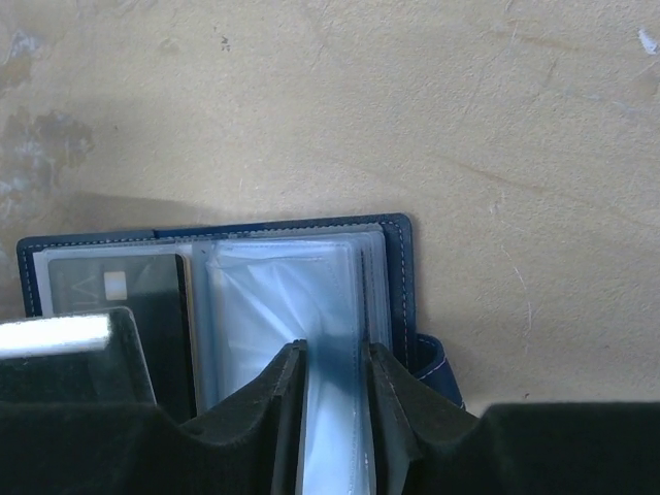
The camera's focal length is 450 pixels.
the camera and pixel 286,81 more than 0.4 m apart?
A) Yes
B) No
B) No
